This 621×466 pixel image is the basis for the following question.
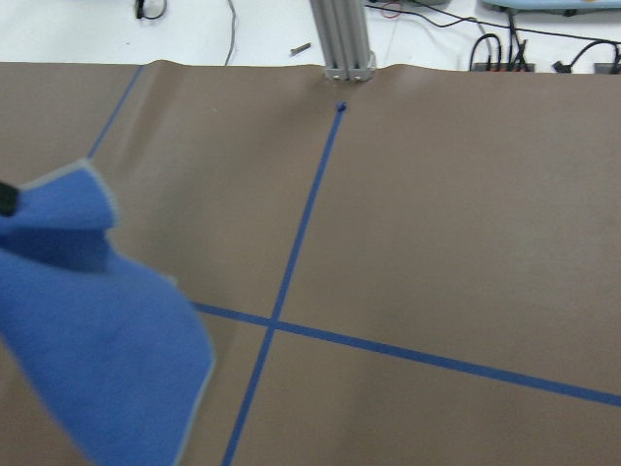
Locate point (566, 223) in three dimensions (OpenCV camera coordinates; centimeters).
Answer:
(28.3, -1.0, 50.0)

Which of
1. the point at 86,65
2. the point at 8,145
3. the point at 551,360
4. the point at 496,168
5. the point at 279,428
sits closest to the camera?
the point at 551,360

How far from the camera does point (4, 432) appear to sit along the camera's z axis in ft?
1.801

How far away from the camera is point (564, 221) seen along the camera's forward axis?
50.1 centimetres

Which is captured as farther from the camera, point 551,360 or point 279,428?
point 279,428

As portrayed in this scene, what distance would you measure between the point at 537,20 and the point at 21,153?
2.985 feet

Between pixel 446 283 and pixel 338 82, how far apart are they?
0.351 meters

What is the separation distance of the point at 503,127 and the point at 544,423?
350 millimetres

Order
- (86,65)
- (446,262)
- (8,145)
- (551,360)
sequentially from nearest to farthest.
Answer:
(551,360)
(446,262)
(8,145)
(86,65)

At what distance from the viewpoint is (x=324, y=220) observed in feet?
1.897

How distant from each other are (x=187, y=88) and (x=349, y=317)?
1.597 feet

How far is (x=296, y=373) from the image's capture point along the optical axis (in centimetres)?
49.7

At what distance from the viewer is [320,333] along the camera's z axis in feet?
1.677

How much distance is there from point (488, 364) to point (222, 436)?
28.7 cm

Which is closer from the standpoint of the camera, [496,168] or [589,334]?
[589,334]

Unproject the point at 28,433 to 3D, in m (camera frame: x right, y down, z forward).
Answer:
(-0.336, 0.239, 0.541)

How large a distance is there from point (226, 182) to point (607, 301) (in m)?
0.481

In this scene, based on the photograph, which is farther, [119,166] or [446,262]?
[119,166]

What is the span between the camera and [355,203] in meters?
0.579

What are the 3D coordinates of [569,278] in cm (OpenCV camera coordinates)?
(27.0, 4.8, 47.3)

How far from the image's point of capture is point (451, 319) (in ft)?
1.586

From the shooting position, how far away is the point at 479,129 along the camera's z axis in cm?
58.4

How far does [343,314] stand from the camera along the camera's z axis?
20.28 inches
